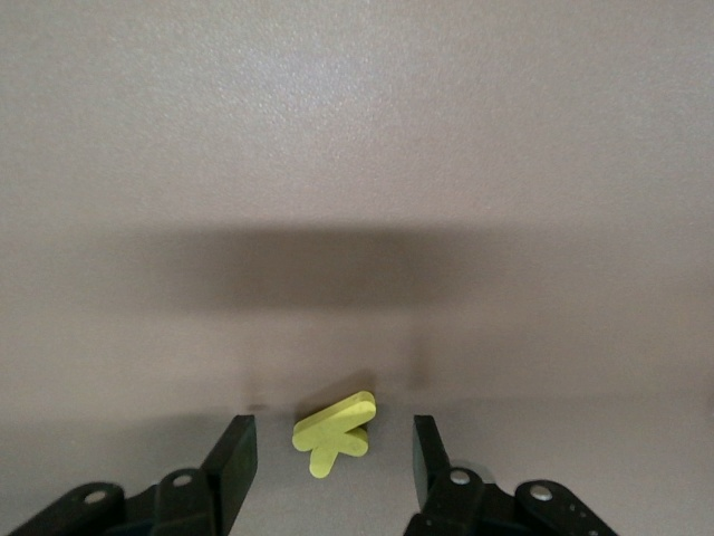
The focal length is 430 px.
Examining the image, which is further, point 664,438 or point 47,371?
point 664,438

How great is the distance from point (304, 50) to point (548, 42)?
0.262 feet

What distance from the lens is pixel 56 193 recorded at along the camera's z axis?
13.9cm

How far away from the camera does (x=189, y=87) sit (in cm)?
13.5

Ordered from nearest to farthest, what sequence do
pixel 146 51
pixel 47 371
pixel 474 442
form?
pixel 146 51 < pixel 47 371 < pixel 474 442

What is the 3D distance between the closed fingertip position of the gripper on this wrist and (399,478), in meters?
0.035

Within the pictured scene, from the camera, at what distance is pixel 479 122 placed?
5.70 inches

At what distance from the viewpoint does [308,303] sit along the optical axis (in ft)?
0.506

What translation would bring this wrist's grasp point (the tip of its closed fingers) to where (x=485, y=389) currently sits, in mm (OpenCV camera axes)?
(59, -17, 4)

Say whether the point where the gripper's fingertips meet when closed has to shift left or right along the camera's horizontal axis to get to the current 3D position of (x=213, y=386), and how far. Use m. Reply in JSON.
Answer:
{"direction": "left", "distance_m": 0.044}

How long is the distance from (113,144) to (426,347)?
12.7cm

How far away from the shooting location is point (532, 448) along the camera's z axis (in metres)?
0.177

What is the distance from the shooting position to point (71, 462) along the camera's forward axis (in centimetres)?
16.1

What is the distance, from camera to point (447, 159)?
0.147 metres

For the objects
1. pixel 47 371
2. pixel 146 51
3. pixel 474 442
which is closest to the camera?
pixel 146 51

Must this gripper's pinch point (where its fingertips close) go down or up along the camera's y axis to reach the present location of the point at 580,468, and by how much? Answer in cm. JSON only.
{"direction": "down", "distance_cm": 2.1}

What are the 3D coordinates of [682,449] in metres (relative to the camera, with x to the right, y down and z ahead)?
(0.138, 0.076, 0.184)

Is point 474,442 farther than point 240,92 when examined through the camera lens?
Yes

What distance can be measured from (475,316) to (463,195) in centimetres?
4.5

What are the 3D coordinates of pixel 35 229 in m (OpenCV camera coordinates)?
(-0.107, -0.014, 0.141)

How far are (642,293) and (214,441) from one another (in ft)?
0.568

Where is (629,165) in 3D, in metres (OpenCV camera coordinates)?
(0.096, -0.038, 0.153)

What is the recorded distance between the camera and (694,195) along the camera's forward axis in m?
0.158

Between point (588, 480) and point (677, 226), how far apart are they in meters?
0.111

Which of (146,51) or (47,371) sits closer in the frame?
(146,51)

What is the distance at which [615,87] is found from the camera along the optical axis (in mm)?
146

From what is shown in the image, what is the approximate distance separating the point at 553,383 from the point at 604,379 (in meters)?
0.021
